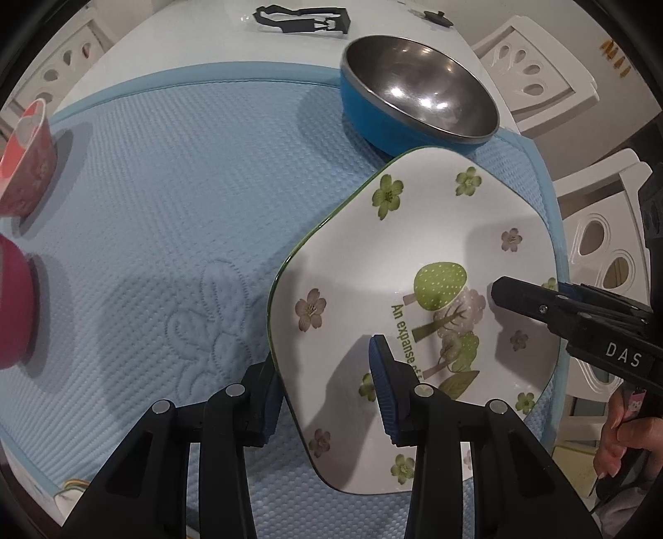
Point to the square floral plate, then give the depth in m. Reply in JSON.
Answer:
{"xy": [414, 265], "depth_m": 0.135}

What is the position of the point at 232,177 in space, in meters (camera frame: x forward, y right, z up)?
(0.158, -0.066, 0.068)

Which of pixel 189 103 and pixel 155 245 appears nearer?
pixel 155 245

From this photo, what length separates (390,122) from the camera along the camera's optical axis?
0.406 ft

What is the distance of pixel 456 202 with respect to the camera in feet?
0.419

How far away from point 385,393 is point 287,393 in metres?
0.038

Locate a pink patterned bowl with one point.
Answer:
(27, 162)

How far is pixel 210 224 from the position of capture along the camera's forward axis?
0.489 feet

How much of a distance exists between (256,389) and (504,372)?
162 millimetres

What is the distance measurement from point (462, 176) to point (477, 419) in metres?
0.118

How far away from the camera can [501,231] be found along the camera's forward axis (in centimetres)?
13.5

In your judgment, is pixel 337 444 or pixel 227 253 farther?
pixel 227 253

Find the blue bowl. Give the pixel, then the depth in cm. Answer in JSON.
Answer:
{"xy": [414, 103], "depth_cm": 16.5}

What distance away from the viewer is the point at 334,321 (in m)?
0.115

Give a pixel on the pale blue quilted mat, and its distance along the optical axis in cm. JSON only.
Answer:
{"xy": [165, 199], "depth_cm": 14.8}

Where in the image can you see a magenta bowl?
(16, 307)

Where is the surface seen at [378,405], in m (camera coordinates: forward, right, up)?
(0.122, 0.027, -0.069)

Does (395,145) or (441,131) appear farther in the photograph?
(395,145)

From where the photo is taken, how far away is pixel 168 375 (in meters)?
0.126

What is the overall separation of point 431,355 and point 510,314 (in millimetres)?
70

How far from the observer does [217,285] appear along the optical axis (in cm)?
14.2

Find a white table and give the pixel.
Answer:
(186, 37)

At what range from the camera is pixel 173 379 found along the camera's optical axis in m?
0.126
